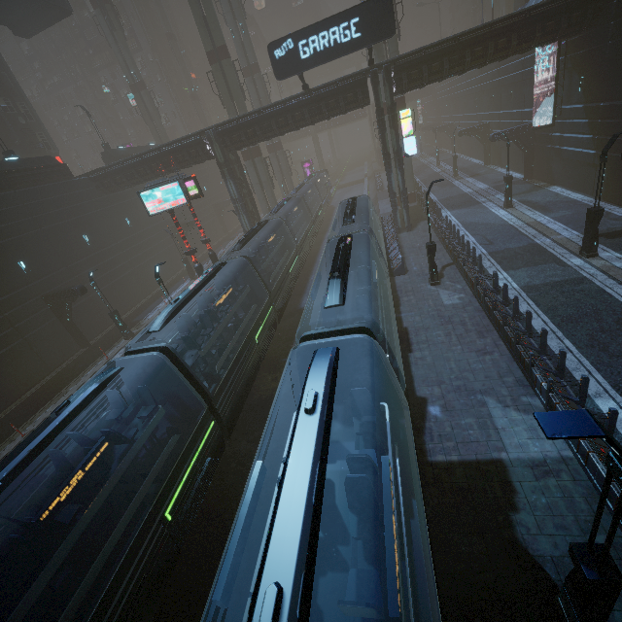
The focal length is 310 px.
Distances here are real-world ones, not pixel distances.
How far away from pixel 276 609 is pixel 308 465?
1558mm

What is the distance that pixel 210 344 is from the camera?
40.3ft

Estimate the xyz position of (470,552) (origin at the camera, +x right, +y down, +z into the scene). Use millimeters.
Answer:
(3707, 5600, 7211)

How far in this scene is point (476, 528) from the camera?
758cm

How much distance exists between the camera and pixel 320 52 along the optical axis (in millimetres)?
19469

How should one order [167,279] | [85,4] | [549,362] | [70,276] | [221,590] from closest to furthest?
[221,590] < [549,362] < [70,276] < [167,279] < [85,4]

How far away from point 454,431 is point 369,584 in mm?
6711

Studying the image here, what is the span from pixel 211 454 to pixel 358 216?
17.7 metres

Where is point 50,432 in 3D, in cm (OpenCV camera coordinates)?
(-604, 282, 720)

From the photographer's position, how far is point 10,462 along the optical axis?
652 cm

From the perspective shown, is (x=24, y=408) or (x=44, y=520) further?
(x=24, y=408)

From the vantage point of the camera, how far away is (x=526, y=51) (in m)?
20.9

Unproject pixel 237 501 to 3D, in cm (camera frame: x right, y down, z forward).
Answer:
(-262, 683, 1112)

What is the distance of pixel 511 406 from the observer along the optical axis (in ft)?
33.1

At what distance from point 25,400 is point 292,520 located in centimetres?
2463

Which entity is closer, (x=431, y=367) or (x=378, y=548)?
(x=378, y=548)

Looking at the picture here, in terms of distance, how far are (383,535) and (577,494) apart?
5462 mm

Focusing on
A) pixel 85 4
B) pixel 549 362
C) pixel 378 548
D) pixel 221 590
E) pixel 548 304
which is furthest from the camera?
pixel 85 4

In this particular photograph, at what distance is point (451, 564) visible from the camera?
713cm

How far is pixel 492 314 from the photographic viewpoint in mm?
13477

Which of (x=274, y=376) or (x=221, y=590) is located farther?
(x=274, y=376)

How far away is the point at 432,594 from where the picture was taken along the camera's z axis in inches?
277

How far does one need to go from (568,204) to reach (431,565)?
1016 inches
